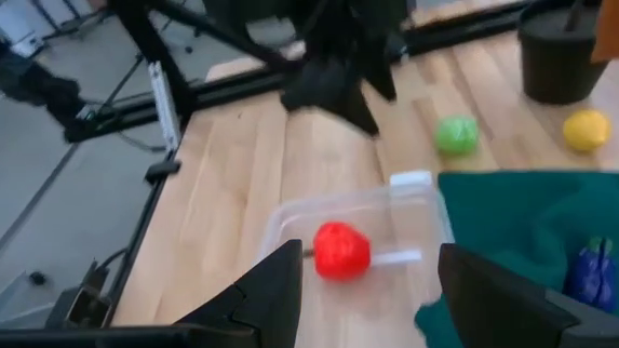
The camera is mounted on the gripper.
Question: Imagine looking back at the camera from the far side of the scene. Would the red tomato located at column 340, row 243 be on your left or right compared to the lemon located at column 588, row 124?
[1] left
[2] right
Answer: 2

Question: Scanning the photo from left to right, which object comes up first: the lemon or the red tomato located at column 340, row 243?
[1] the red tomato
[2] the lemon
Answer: 1

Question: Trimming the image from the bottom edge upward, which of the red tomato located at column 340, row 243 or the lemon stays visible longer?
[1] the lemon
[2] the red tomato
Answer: 1

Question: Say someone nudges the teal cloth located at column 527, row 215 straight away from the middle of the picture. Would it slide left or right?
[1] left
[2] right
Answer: 2

